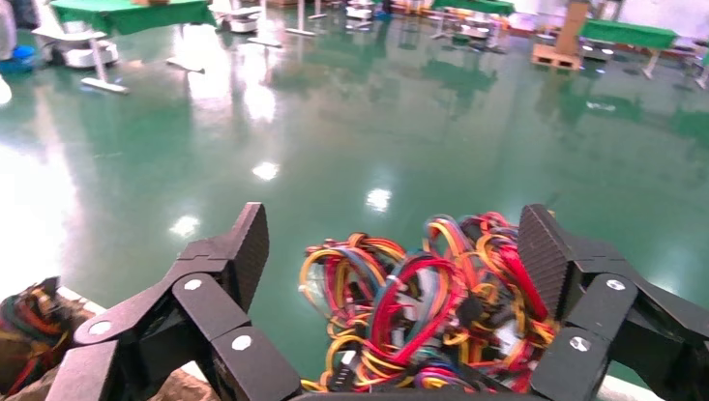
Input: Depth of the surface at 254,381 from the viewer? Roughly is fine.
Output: 75 mm
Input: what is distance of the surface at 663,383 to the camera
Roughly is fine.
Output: 96 mm
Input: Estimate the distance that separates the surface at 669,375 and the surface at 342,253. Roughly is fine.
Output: 261 mm
